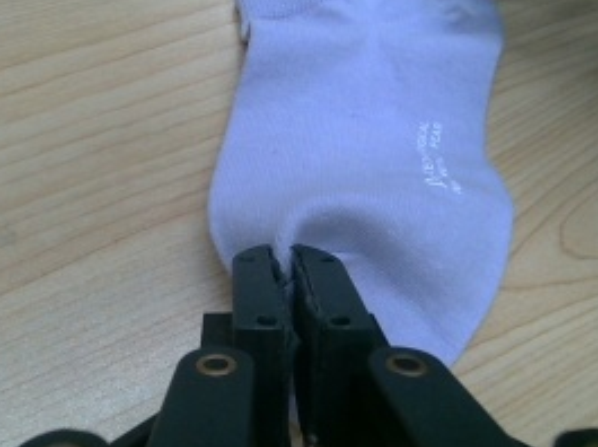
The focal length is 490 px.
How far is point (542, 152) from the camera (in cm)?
16.0
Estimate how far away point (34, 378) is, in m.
0.118
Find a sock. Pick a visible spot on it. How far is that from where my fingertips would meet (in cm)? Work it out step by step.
Where the fingertips would meet: pixel (274, 292), depth ≈ 11.4 cm
Sock: pixel (357, 174), depth ≈ 13.0 cm
Forward = object depth − fingertip depth = 13.0 − 11.4 = 1.6 cm
Right of the fingertips ≈ 2.3 cm
Down from the fingertips ≈ -3.0 cm
Total distance = √(forward² + right² + down²) = √(1.6² + 2.3² + (-3.0)²) = 4.1 cm
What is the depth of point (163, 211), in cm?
14.0
